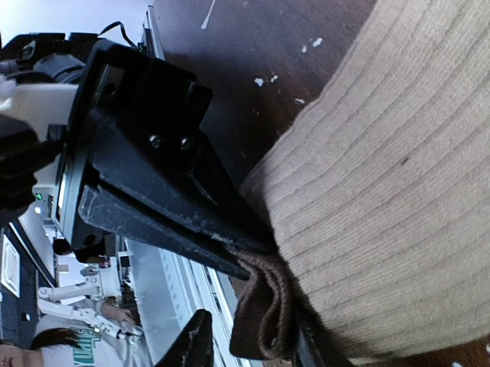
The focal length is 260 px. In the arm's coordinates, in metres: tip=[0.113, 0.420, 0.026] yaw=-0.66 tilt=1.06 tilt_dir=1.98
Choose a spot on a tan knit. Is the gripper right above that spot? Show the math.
Tan knit: pixel (371, 191)
Spot straight below the gripper: (252, 321)
Gap right in the picture ≈ 0.041 m
Gap up in the picture ≈ 0.051 m
Picture right, in the arm's axes = (cos(yaw), sin(yaw)) = (cos(-0.66), sin(-0.66)) = (0.790, -0.613)
Picture up, in the arm's axes = (-sin(yaw), cos(yaw)) = (0.613, 0.790)
Move = gap right × picture right + gap up × picture up = 0.041 × (0.790, -0.613) + 0.051 × (0.613, 0.790) = (0.064, 0.015) m
Goal = tip + move = (0.113, 0.420) + (0.064, 0.015) = (0.177, 0.435) m
Length of the move = √(0.064² + 0.015²) = 0.066 m
Lined up (within 0.02 m)? 0.066 ≥ 0.02, so no
